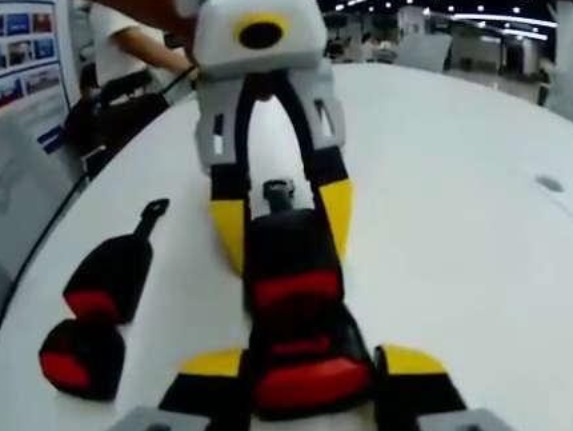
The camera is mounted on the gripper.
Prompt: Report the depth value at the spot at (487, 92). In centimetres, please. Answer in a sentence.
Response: Along the camera's viewing axis, the spot at (487, 92) is 69.4 centimetres out.

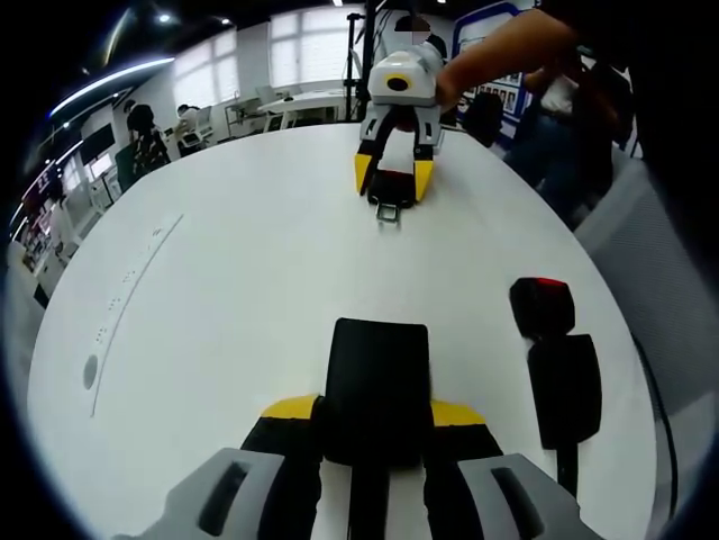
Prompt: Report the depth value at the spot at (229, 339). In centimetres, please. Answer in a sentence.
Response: Along the camera's viewing axis, the spot at (229, 339) is 14.7 centimetres out.

